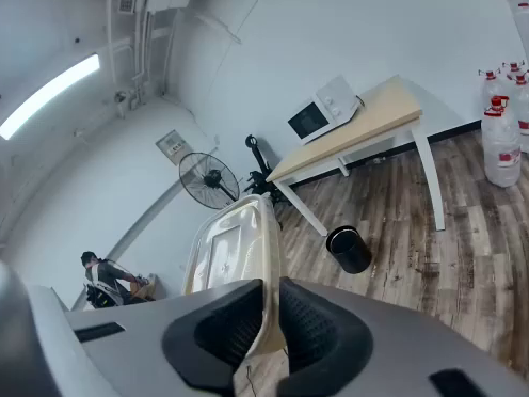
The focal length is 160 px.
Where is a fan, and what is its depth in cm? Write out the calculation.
Pixel: (208, 179)
Opposite edges: (192, 196), (223, 164)
Size in pixels = sqrt((223 - 192)^2 + (196 - 164)^2) = 45 px
Real size: about 53.2 cm
Depth = focal length * real size / size in pixels = 160 * 53.2 / 45 = 189.2 cm
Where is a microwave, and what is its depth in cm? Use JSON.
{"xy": [332, 106], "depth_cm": 85.1}
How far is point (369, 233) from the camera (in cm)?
115.4
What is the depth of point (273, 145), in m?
2.465
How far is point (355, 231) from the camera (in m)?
0.973
